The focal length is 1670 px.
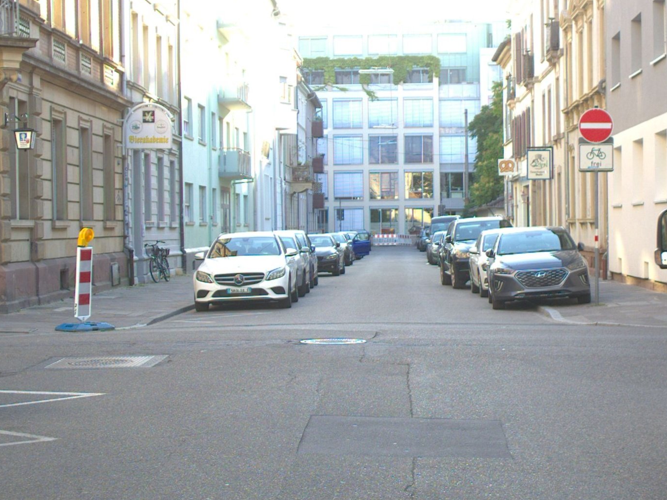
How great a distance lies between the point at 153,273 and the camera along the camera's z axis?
1697 inches

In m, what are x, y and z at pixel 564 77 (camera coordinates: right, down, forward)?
(7.95, -5.90, 57.39)

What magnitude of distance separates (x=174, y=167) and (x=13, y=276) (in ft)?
66.0

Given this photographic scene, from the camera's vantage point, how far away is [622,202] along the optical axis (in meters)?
42.5

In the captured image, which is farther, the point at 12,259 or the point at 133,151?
the point at 133,151

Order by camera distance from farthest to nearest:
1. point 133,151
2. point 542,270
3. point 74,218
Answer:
point 133,151
point 74,218
point 542,270

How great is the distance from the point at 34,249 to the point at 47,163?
5.99 ft

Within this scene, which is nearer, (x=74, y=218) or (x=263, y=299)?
(x=263, y=299)

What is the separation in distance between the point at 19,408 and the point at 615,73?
102ft

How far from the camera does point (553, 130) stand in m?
61.2

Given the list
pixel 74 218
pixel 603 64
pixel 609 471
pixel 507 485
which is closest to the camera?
pixel 507 485

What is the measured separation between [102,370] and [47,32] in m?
14.8

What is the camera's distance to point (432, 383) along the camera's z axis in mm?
15056

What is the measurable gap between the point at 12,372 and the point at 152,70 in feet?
88.1

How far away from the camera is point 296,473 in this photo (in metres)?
9.83

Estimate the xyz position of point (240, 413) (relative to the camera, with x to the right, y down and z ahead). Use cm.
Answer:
(-71, 125, 1282)

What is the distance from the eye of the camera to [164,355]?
18456 millimetres

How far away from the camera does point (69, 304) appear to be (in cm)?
3111

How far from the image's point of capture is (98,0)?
36.7 meters

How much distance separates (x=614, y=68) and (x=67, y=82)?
52.2 ft

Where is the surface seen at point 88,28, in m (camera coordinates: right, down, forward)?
(-5.13, -4.59, 34.90)

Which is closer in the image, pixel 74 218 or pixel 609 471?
pixel 609 471

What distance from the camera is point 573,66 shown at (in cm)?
5203
